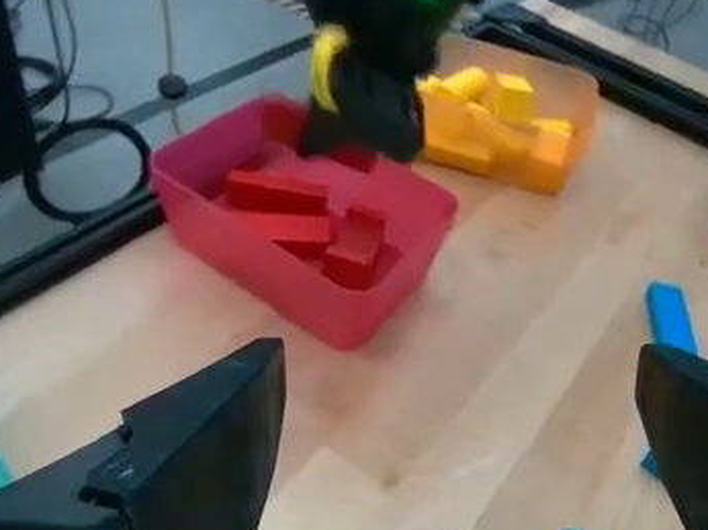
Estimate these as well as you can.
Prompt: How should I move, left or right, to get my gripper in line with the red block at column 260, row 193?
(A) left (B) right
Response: (A) left

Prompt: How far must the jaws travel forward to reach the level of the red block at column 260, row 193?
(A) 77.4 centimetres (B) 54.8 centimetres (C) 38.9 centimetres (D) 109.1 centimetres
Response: (C) 38.9 centimetres

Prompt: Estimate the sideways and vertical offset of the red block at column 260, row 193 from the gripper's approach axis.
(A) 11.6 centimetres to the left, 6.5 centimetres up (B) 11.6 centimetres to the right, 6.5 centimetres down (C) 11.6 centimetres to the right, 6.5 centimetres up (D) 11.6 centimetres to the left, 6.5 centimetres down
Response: (D) 11.6 centimetres to the left, 6.5 centimetres down

